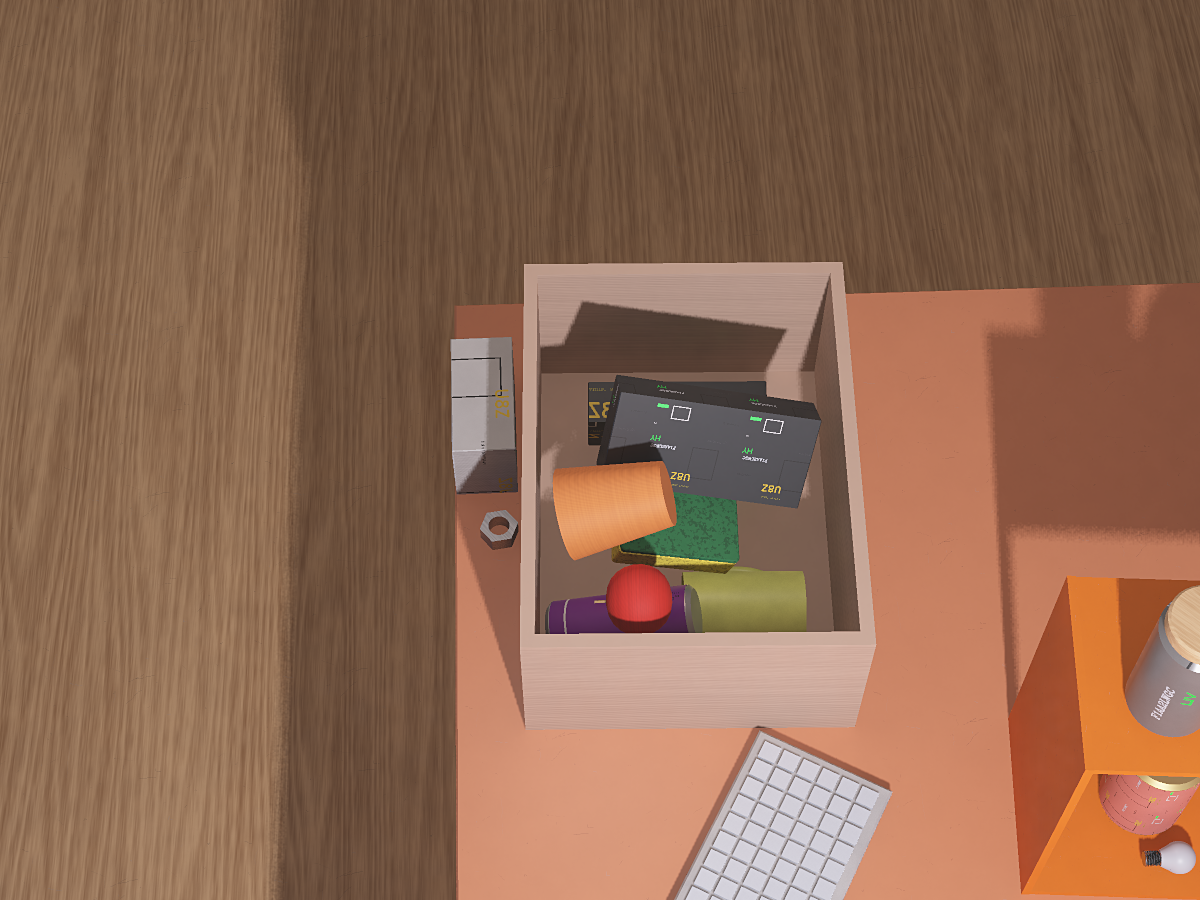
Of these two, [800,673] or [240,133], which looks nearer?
[800,673]

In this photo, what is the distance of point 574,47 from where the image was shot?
3.232 m

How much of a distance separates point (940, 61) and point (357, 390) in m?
1.063

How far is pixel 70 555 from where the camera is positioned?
2759 mm

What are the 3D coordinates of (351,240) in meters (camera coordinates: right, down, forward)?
(-0.365, -0.307, 3.034)

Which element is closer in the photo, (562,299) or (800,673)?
(800,673)

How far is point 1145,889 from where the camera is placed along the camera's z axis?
5.899ft

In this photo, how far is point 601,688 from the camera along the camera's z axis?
5.935ft

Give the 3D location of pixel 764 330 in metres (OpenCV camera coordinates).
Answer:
(0.161, -0.117, 2.023)

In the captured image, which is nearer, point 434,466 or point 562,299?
point 562,299

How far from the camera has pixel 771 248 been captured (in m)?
3.028

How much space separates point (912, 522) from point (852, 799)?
0.302m

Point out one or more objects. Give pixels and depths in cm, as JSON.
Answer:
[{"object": "mug", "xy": [750, 600], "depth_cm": 186.7}, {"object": "box", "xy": [713, 439], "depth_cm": 183.8}]

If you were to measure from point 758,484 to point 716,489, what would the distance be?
3.8cm

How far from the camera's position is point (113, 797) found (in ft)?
8.463

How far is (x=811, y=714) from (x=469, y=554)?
0.364 meters

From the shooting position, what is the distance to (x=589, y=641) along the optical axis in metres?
1.741

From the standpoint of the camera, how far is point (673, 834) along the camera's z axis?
1831 mm
